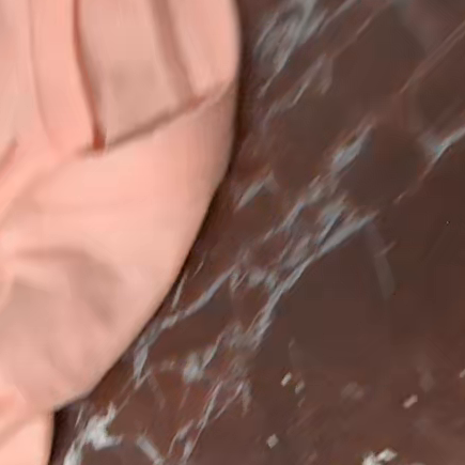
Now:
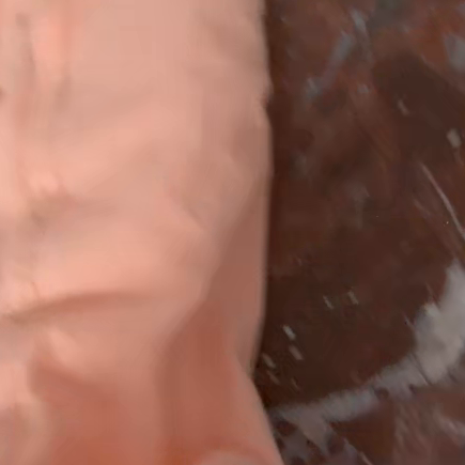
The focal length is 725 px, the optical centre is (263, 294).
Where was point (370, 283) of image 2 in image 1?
out of view
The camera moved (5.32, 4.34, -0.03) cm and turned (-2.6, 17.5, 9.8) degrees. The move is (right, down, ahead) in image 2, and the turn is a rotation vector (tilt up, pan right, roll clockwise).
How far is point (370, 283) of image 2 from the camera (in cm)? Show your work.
Match in image 1: out of view, so can't triangulate
Depth by eye ≈ 18.7 cm
